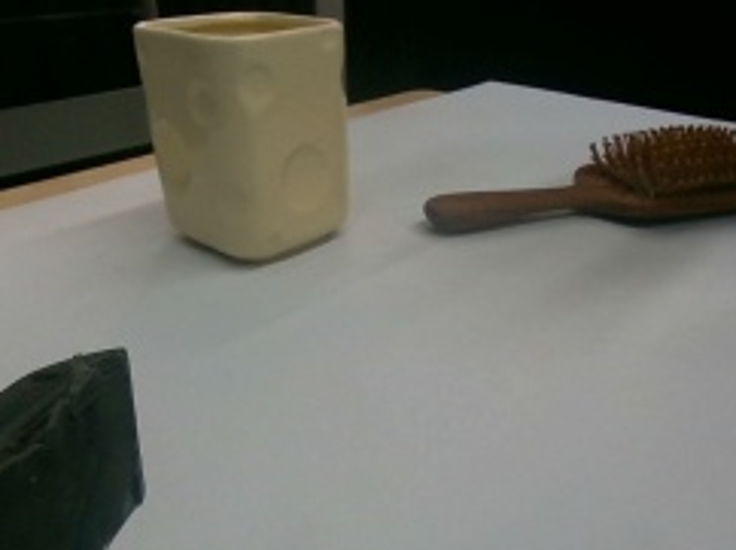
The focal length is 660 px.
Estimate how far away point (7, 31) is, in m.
1.49
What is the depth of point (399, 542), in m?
0.20
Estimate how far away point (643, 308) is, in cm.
31.5
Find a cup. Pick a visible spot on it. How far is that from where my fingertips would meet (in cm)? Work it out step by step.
Where the fingertips would meet: at (457, 396), depth: about 11.4 cm
Cup: at (241, 71), depth: about 29.0 cm
Forward = object depth - fingertip depth = 29.0 - 11.4 = 17.6 cm
Right of the fingertips: about -8.0 cm
Down from the fingertips: about -13.2 cm
Straight-line distance = sqrt(forward^2 + right^2 + down^2) = sqrt(17.6^2 + (-8.0)^2 + (-13.2)^2) = 23.4 cm
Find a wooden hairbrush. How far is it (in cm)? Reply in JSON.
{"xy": [676, 171], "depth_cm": 39.8}
